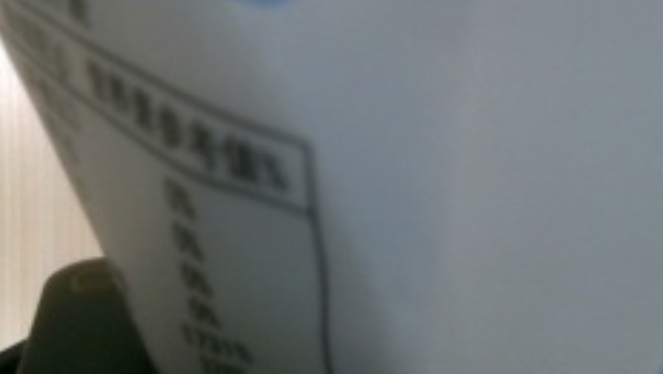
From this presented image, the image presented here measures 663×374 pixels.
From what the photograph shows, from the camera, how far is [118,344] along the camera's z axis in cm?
7.3

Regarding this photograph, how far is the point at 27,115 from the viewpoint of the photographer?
0.266m

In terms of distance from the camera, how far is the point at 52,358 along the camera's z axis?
0.070 meters

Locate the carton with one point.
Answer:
[475, 78]

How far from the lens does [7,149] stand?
251 millimetres
